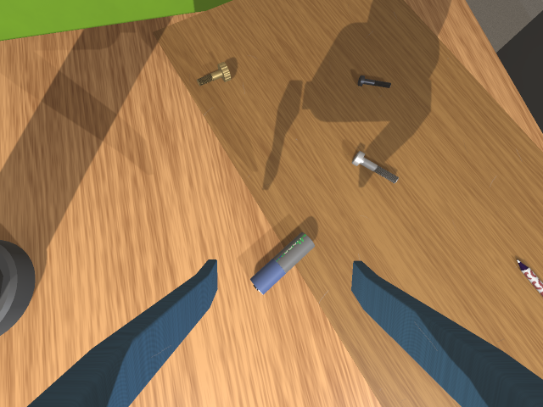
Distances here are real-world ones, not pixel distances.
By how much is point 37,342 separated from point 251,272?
0.189 metres

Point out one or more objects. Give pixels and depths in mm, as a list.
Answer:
- battery (282, 263): 225 mm
- bolt (373, 167): 262 mm

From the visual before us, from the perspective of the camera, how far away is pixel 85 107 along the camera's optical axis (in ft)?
0.900

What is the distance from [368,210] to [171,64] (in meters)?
0.276

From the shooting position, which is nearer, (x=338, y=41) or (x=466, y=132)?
(x=466, y=132)

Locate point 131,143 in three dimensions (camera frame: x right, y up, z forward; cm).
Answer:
(-14.7, 6.3, 26.7)

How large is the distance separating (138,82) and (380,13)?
316mm

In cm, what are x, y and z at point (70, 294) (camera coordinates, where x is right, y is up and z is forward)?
(-17.9, -8.1, 22.7)

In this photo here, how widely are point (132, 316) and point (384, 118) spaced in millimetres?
328

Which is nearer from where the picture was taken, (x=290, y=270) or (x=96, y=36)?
(x=290, y=270)

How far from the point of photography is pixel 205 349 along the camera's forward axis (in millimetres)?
221

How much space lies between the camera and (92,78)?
11.18 inches

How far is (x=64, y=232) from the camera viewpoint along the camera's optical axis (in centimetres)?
24.0

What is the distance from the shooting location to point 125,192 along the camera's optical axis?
253 millimetres

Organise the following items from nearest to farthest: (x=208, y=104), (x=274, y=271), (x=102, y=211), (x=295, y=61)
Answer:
(x=274, y=271) < (x=102, y=211) < (x=208, y=104) < (x=295, y=61)

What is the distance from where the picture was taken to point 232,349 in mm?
222

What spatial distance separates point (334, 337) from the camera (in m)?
0.229

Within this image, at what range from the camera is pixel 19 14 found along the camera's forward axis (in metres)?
0.488
